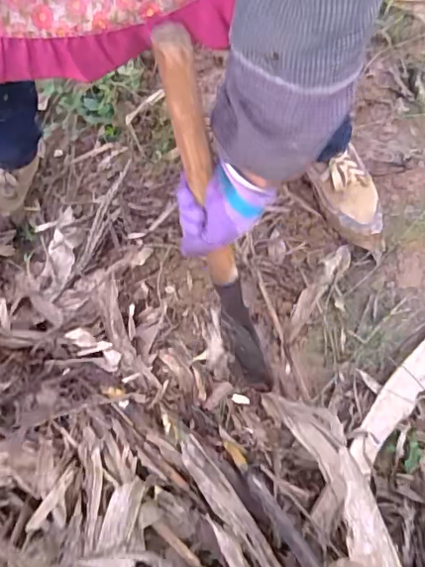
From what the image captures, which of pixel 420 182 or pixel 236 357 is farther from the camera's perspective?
pixel 420 182

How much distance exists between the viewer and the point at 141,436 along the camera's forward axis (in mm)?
818

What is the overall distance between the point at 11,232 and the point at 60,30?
1.655 feet

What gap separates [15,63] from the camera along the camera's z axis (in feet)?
2.055

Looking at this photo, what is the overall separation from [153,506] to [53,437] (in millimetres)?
178

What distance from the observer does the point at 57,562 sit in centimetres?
73.4

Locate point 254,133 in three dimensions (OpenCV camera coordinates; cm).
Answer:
(3.5, -12.7, 46.9)

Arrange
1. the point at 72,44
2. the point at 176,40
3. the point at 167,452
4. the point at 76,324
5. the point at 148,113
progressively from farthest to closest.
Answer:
the point at 148,113 → the point at 76,324 → the point at 167,452 → the point at 72,44 → the point at 176,40

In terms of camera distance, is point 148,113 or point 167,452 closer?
point 167,452

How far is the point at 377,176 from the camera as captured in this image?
1.015 m

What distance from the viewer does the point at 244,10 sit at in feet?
1.417

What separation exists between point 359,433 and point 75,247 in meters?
0.564

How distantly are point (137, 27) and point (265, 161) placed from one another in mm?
244

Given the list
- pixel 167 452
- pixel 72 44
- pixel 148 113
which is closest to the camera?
pixel 72 44

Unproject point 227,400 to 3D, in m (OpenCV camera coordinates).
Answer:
(0.022, 0.179, 0.843)

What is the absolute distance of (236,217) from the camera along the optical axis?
1.740 feet

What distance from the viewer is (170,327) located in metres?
0.864

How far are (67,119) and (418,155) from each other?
0.670 metres

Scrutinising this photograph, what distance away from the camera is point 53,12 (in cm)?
58.1

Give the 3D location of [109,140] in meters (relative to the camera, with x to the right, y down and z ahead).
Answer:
(-0.198, -0.274, 1.059)

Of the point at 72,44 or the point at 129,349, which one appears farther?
the point at 129,349

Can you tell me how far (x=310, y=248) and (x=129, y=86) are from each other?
1.496 feet

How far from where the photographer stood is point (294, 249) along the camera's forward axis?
0.946 meters
